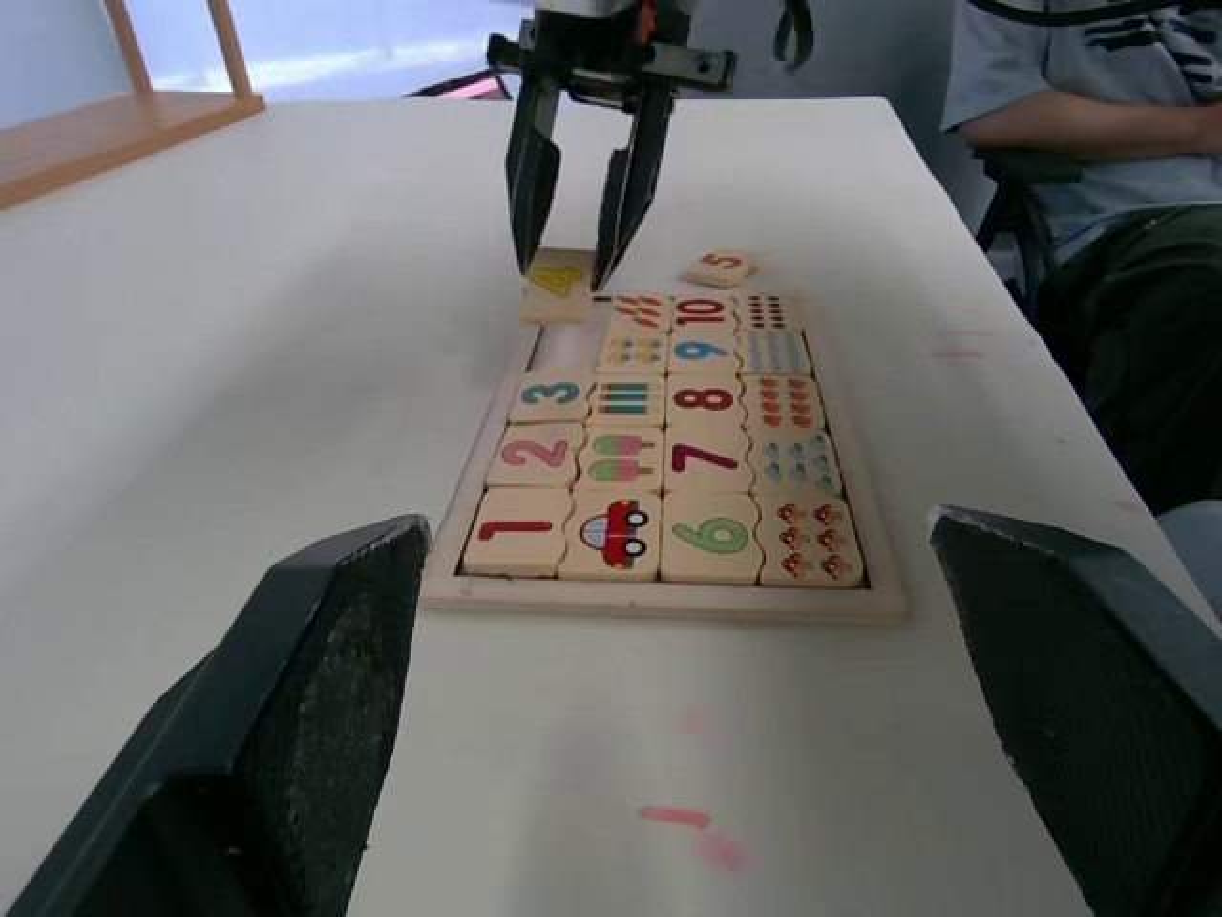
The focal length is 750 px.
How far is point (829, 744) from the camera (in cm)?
16.7
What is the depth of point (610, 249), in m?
0.332
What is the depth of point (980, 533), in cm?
9.0
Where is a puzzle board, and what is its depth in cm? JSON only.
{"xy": [663, 469], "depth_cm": 24.2}
